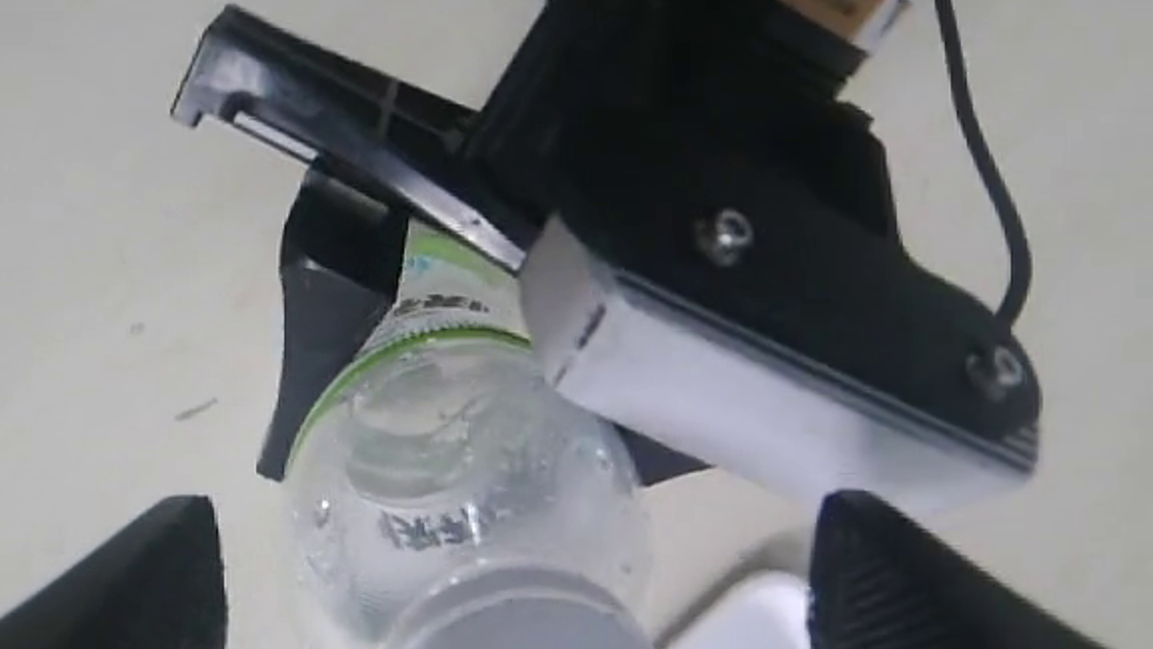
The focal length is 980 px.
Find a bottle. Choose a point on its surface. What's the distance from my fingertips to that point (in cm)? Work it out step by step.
Where the fingertips would meet: at (522, 568), depth ≈ 12.0 cm
Bottle: at (469, 551), depth ≈ 14.0 cm
Ahead = object depth - fingertip depth = 14.0 - 12.0 = 2.0 cm
Right of the fingertips ≈ -0.7 cm
Down from the fingertips ≈ 0.3 cm
Straight-line distance = √(ahead² + right² + down²) = √(2.0² + (-0.7)² + 0.3²) = 2.1 cm
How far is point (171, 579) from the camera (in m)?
0.095
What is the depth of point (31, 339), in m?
0.298
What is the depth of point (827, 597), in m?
0.104
